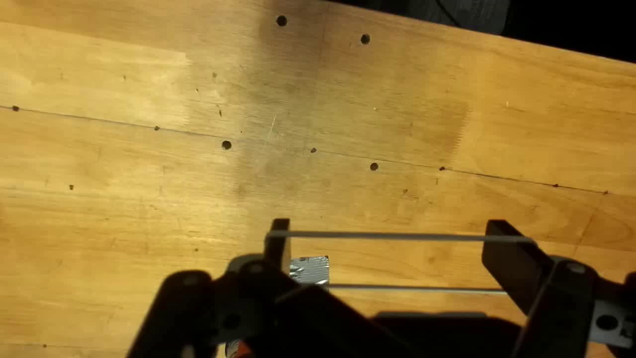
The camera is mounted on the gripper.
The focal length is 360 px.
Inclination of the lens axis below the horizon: 66°
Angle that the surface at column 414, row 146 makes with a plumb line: 90°
